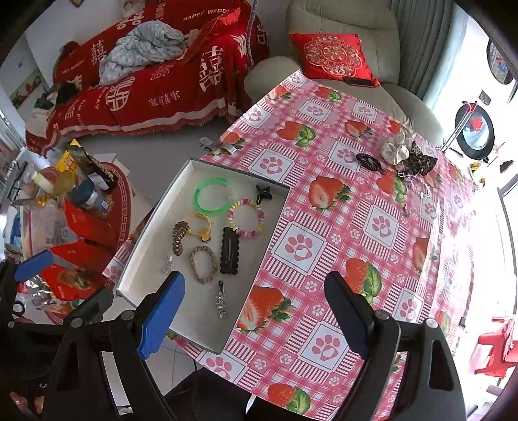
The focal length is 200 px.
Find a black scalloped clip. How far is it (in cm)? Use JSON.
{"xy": [229, 251], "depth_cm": 32.1}
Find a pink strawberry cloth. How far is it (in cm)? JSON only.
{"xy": [340, 227], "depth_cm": 33.8}
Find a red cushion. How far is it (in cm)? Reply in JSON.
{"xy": [333, 58], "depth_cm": 69.7}
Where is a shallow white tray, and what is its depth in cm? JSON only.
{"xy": [145, 246], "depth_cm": 32.9}
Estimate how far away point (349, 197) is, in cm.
36.1
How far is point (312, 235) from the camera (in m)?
0.335
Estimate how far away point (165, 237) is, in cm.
34.2
